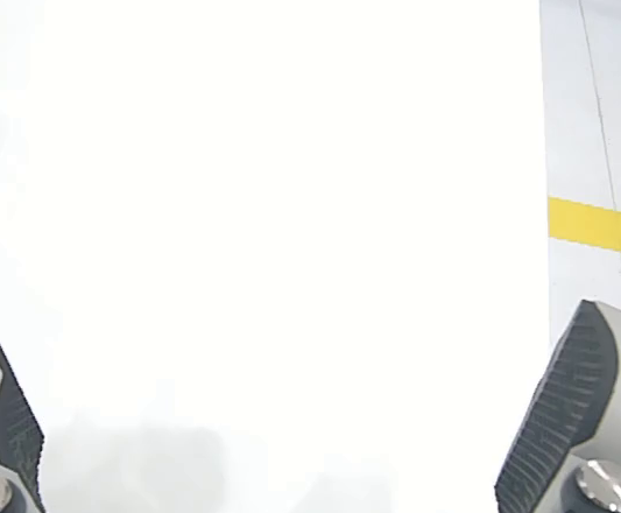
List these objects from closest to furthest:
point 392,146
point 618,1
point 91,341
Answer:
point 91,341, point 392,146, point 618,1

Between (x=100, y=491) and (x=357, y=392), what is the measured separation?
107 millimetres

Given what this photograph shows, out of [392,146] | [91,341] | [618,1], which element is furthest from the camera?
[618,1]

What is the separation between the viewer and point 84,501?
204 millimetres

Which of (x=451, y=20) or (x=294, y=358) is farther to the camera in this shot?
(x=451, y=20)

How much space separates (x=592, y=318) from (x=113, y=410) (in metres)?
0.19

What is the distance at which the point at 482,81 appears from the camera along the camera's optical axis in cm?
33.6

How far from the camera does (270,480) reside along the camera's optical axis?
0.22 metres

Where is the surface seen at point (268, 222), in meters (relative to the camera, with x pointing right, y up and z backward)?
(-0.019, 0.014, -0.269)

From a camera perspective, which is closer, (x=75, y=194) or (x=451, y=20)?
(x=75, y=194)

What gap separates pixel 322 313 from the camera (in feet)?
0.83

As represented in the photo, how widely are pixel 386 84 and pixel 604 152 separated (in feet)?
3.40

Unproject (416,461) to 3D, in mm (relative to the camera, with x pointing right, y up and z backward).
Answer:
(44, -85, -227)

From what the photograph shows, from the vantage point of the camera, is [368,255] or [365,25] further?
[365,25]

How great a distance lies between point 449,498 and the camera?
0.22m

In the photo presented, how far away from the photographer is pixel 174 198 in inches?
10.55

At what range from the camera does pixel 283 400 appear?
232mm

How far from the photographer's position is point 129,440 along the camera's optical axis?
216mm

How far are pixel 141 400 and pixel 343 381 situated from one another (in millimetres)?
83

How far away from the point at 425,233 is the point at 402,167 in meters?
0.04

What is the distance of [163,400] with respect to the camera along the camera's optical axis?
8.86 inches

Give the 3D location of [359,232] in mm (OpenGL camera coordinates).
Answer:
(24, 9, -274)
